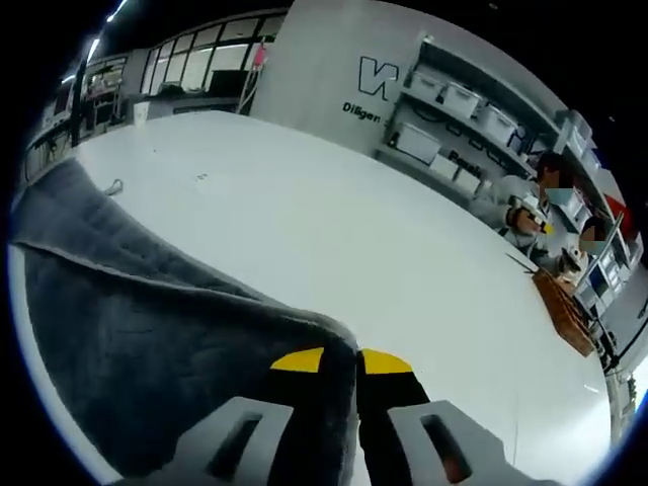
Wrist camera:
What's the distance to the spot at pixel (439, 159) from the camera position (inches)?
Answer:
64.3
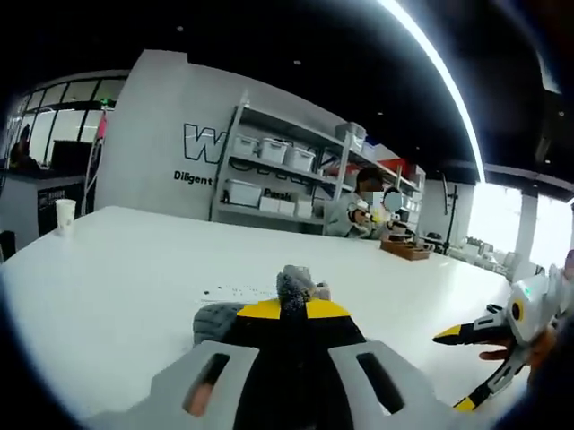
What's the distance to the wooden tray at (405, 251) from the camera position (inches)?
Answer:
37.2
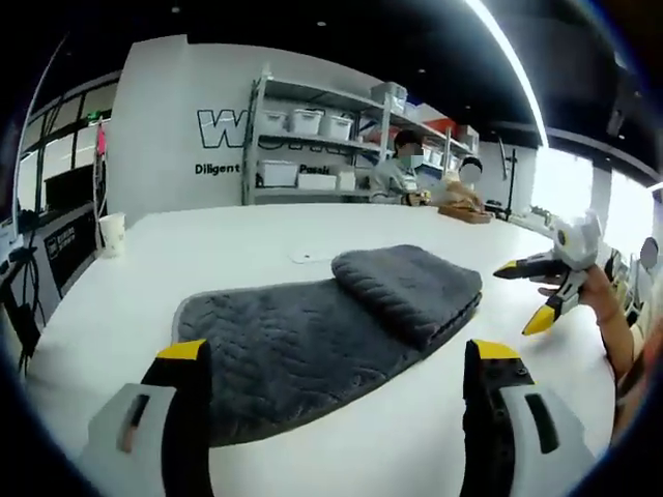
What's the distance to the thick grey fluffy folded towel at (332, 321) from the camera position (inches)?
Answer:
8.8
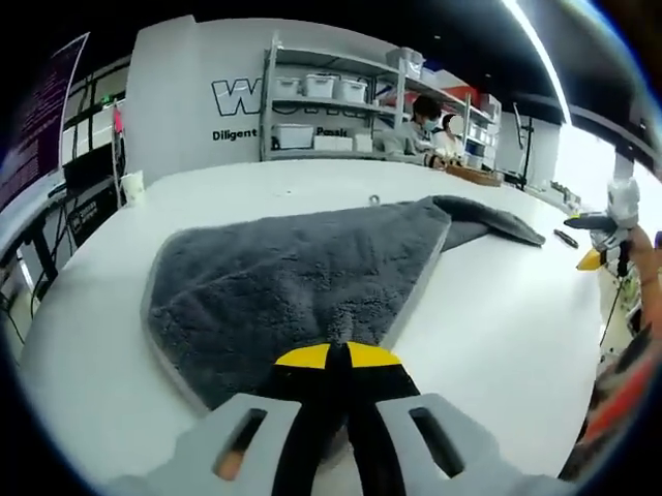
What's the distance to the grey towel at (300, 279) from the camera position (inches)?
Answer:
7.0
